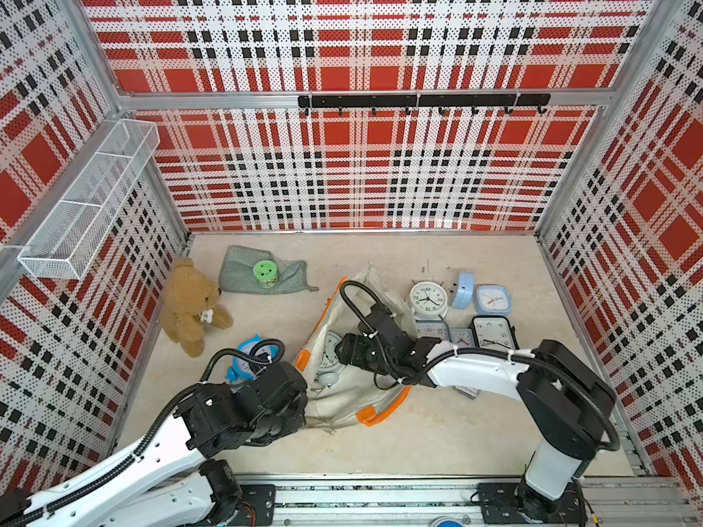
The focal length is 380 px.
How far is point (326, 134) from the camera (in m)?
1.016
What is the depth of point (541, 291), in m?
1.080
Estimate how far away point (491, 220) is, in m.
1.250
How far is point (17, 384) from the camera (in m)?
0.647
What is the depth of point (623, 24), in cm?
80.6
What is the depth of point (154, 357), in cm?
96.3
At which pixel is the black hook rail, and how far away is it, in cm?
(509, 101), 89.5 cm
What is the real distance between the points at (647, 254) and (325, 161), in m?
0.816
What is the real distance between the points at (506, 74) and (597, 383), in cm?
72.1
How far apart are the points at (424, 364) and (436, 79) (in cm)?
66.5
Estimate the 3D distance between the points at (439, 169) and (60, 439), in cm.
110.2
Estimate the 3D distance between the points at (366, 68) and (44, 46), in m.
0.638
